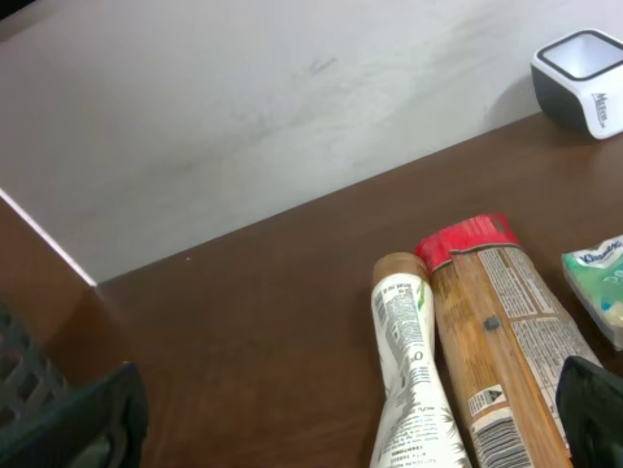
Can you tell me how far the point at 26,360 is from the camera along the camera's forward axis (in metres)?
0.352

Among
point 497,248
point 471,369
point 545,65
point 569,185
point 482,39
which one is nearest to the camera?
point 471,369

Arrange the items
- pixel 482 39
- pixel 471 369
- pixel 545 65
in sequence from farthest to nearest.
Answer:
pixel 482 39, pixel 545 65, pixel 471 369

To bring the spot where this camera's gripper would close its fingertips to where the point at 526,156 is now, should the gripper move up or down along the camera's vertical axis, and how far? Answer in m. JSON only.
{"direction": "up", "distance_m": 0.126}

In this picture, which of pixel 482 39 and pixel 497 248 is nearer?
pixel 497 248

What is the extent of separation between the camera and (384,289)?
0.309m

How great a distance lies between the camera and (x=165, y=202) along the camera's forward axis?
69.1 cm

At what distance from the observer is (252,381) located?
375mm

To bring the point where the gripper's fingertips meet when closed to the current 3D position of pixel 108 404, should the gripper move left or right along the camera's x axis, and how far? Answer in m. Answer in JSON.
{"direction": "left", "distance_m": 0.047}

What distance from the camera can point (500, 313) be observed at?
26.0 cm

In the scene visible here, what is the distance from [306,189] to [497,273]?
1.317ft

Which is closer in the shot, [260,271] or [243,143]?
[260,271]

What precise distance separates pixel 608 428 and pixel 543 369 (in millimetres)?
165

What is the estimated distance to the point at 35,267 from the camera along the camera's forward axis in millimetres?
721

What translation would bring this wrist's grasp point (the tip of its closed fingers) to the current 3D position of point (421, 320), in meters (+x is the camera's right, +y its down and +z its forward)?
(0.065, 0.024, 0.183)

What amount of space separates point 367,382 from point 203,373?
0.182 metres

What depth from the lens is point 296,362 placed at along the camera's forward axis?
36.9cm

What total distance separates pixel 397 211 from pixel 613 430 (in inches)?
17.43

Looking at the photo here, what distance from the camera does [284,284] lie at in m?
0.488

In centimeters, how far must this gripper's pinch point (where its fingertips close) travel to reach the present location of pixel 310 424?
23.5

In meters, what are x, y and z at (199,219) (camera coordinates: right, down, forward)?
(-0.178, -0.024, 0.701)

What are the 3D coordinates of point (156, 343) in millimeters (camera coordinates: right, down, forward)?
(-179, 127, 509)

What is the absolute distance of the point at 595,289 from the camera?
0.253 meters

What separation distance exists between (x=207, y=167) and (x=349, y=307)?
14.19 inches

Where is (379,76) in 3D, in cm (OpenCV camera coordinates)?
(9.2, -21.1, 55.6)

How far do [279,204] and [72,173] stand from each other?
32.0cm

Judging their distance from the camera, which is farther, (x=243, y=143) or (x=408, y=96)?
(x=243, y=143)
